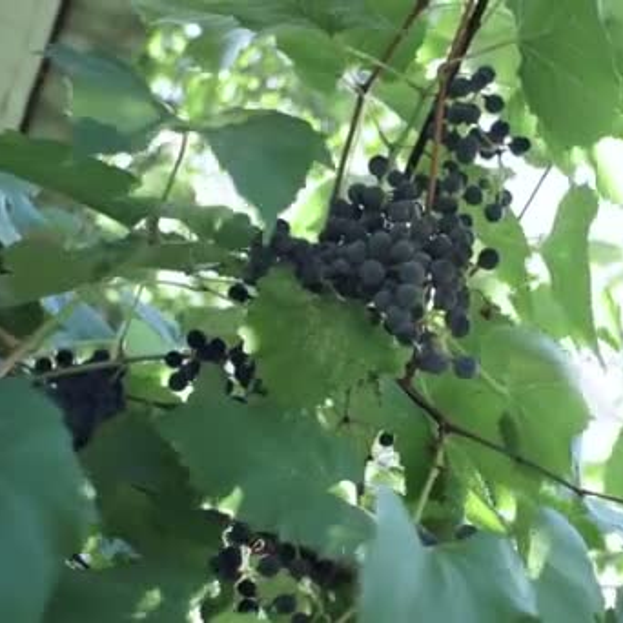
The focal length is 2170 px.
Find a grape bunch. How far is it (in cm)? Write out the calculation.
Location: (408, 234)
Endpoints: (354, 299), (503, 102)
Size in the image = √((503 − 354)² + (299 − 102)²) = 247 px
Physical size ≈ 13.4 cm
Distance from the camera = focal length × physical size / size in the image = 2170 × 13.4 / 247 = 117.7 cm
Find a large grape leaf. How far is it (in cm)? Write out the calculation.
Location: (268, 467)
Endpoints: (173, 410), (368, 529)
Size in the image = √((368 − 173)² + (529 − 410)²) = 228 px
Physical size ≈ 11.8 cm
Distance from the camera = focal length × physical size / size in the image = 2170 × 11.8 / 228 = 112.3 cm
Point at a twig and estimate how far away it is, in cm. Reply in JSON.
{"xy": [505, 450], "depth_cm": 125.9}
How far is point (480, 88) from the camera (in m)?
1.27
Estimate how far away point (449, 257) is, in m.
1.17
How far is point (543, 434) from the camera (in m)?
1.27
